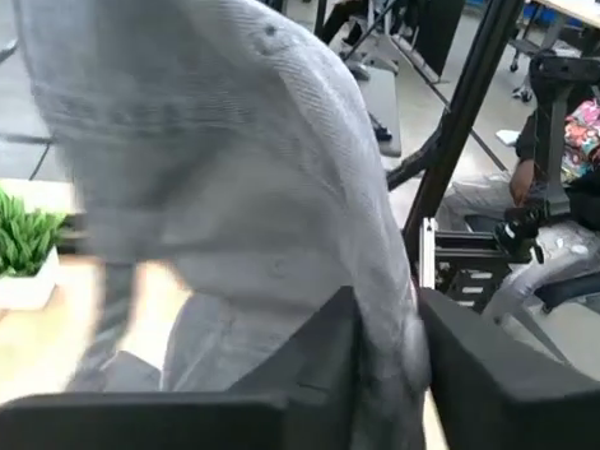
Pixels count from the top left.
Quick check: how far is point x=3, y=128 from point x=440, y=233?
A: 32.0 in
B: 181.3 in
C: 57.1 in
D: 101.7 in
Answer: D
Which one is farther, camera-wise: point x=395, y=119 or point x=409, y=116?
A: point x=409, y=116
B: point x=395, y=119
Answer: A
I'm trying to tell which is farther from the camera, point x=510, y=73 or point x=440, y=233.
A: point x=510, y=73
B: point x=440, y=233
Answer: A
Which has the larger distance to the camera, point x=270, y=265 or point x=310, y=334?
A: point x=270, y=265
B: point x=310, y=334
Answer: A
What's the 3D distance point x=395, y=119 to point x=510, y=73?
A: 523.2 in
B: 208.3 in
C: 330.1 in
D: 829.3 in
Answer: B
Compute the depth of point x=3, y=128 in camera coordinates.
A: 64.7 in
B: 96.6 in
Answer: B
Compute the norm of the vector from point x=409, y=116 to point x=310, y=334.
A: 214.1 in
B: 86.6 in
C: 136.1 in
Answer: C
